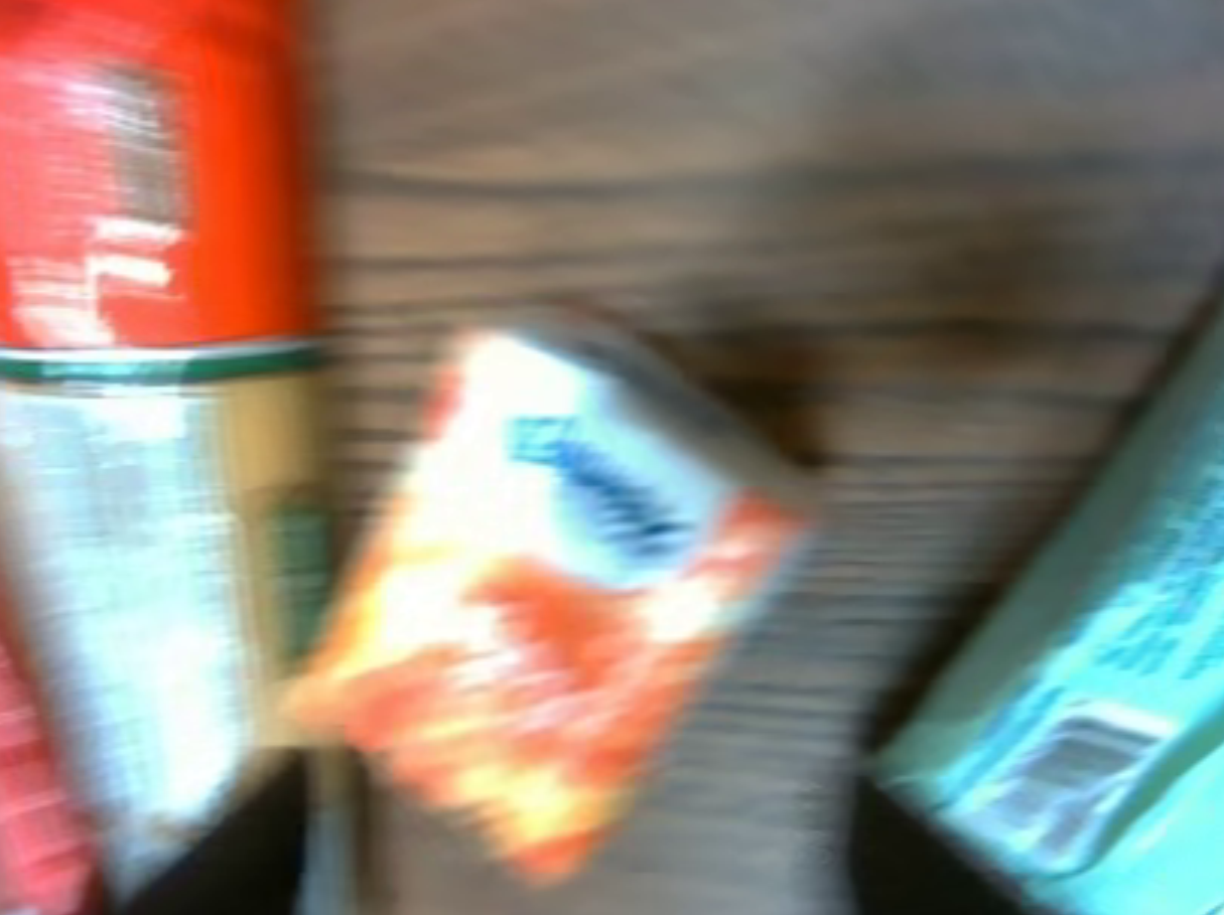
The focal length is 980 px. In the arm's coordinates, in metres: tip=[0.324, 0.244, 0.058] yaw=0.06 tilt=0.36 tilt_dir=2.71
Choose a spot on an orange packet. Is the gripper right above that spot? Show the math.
Orange packet: pixel (539, 617)
Where the gripper would land: (673, 630)
Gap right in the image ~ -0.019 m
Gap up in the image ~ -0.001 m
Image right, in the arm's axes = (cos(yaw), sin(yaw)) = (cos(0.06), sin(0.06)) = (0.998, 0.060)
Image up, in the arm's axes = (-sin(yaw), cos(yaw)) = (-0.060, 0.998)
Move = gap right * image right + gap up * image up = -0.019 * (0.998, 0.060) + (-0.001) * (-0.060, 0.998) = (-0.019, -0.002) m
Target = tip + move = (0.324, 0.244) + (-0.019, -0.002) = (0.305, 0.242) m
Distance to move = sqrt((-0.019)**2 + (-0.002)**2) = 0.019 m
Lined up (within 0.02 m)? 0.019 < 0.02, so yes
